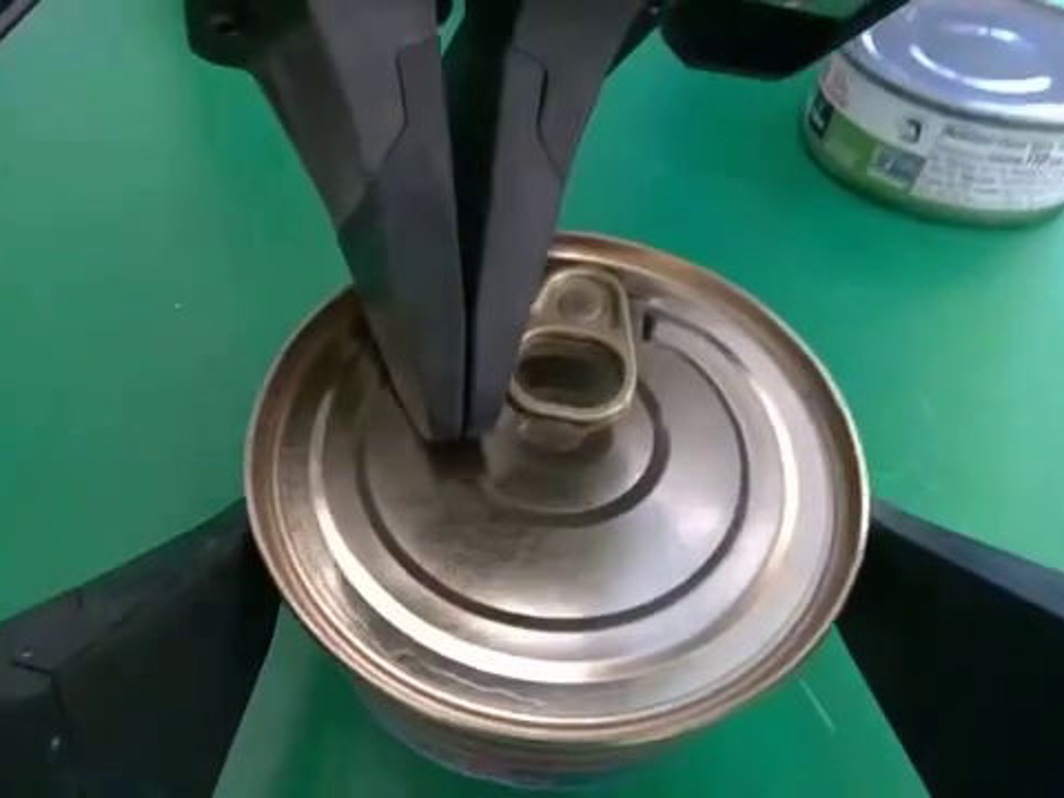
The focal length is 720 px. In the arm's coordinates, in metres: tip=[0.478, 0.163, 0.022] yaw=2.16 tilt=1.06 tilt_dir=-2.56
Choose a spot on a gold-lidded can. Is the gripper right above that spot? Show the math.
Gold-lidded can: pixel (557, 510)
Going straight down, the gripper lands at: (551, 523)
Offset right in the picture ≈ -0.001 m
Offset up in the picture ≈ -0.007 m
Picture right, in the arm's axes = (cos(yaw), sin(yaw)) = (cos(2.16), sin(2.16)) = (-0.556, 0.831)
Picture up, in the arm's axes = (-sin(yaw), cos(yaw)) = (-0.831, -0.556)
Move = offset right × picture right + offset up × picture up = -0.001 × (-0.556, 0.831) + (-0.007) × (-0.831, -0.556) = (0.006, 0.003) m
Goal = tip + move = (0.478, 0.163) + (0.006, 0.003) = (0.484, 0.166) m
Length of the move = √(0.006² + 0.003²) = 0.007 m
Lined up (within 0.02 m)? 0.007 < 0.02, so yes
